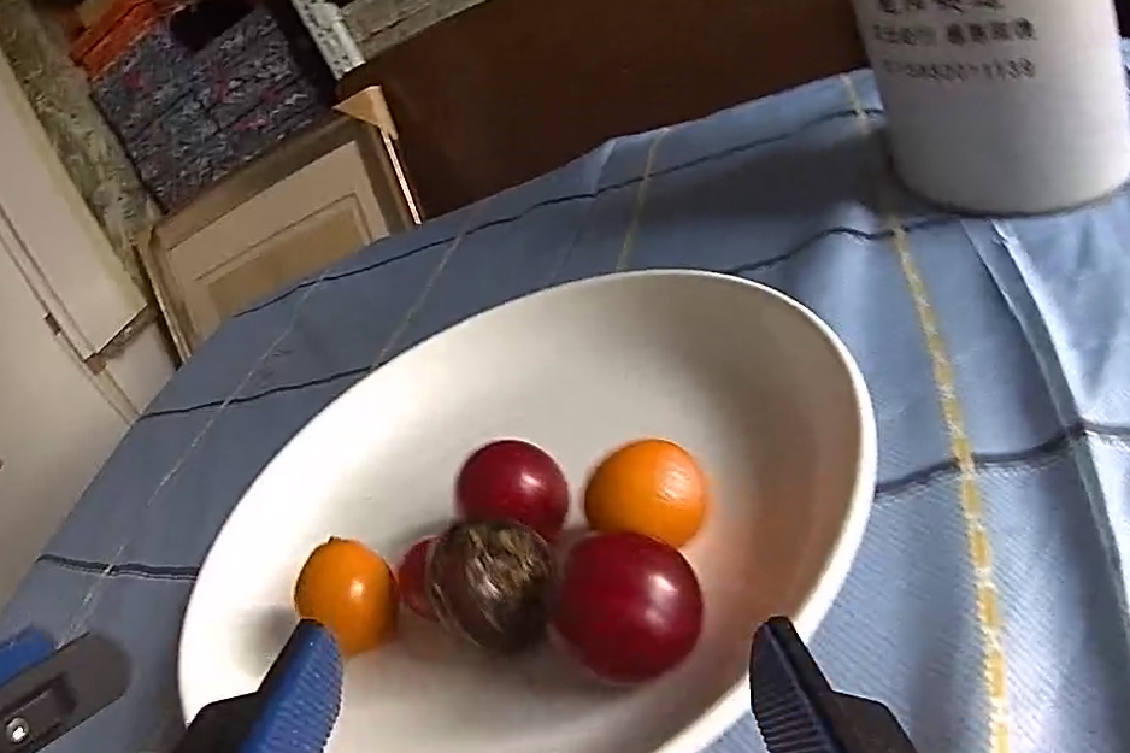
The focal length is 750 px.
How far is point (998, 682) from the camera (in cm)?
15.1
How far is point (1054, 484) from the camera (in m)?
0.183
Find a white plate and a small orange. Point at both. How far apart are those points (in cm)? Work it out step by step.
White plate: pixel (453, 747), depth ~ 20.3 cm
Small orange: pixel (653, 492), depth ~ 20.9 cm
Difference across the image ~ 9.5 cm
Depth difference = 20.9 - 20.3 = 0.6 cm
Straight-line distance = sqrt(difference across the image**2 + depth difference**2) = sqrt(9.5**2 + 0.6**2) = 9.5 cm
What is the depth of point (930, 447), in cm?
21.9
